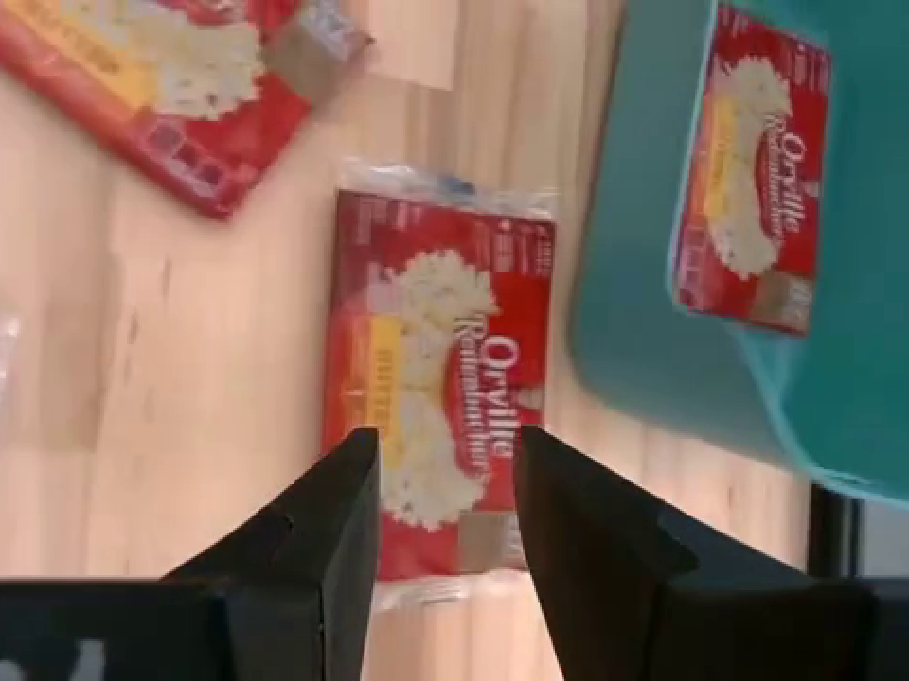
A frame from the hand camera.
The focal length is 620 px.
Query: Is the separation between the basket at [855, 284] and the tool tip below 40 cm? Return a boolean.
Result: True
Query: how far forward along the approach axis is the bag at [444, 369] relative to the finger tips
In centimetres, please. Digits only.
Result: 14.1
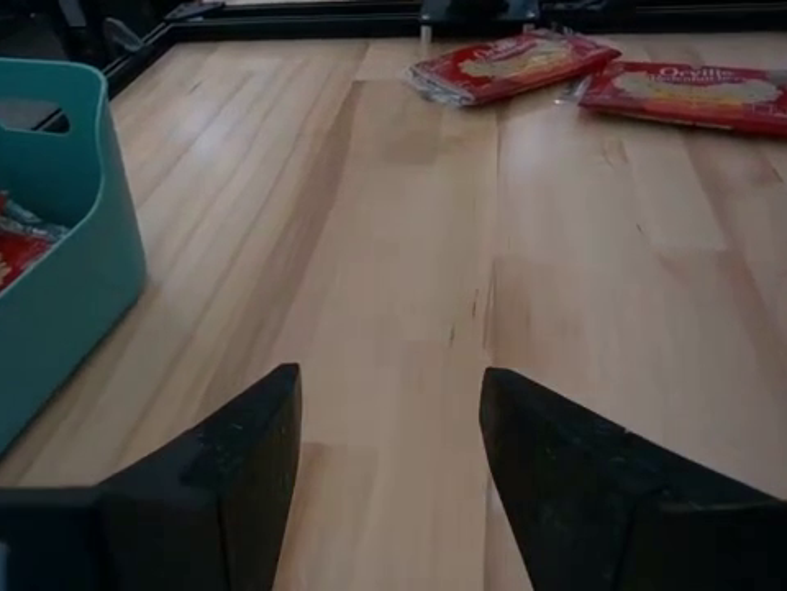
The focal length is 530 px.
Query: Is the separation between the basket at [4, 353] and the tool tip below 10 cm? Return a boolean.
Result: False
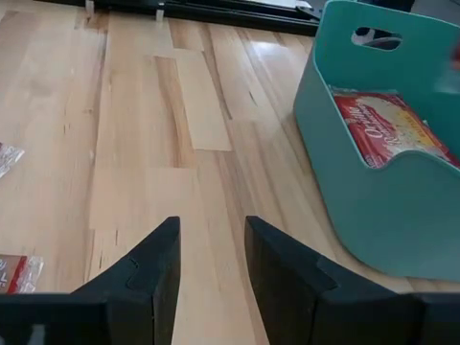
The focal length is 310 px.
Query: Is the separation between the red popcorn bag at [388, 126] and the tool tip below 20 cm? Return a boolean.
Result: False
